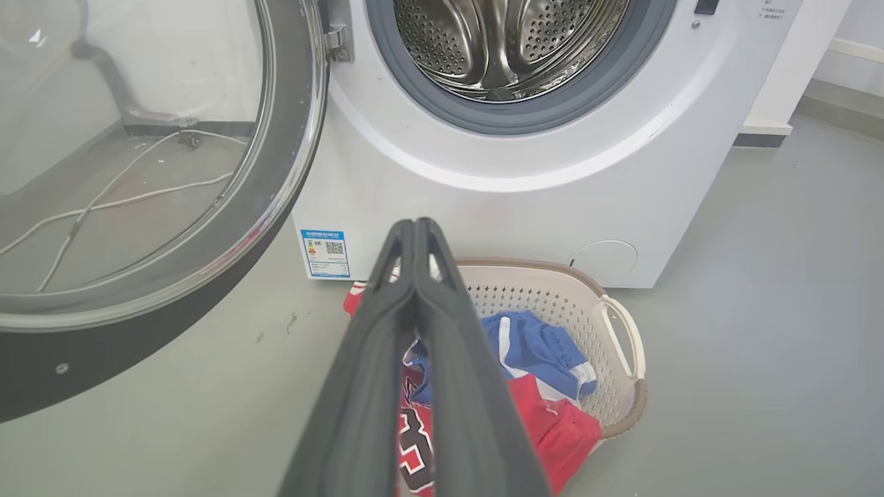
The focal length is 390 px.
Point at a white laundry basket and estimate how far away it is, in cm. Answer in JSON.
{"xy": [547, 289], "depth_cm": 57.3}
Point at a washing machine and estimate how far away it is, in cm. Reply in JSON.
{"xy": [592, 62], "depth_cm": 49.1}
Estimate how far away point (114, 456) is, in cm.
48.8
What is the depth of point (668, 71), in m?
0.47
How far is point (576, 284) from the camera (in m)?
0.55
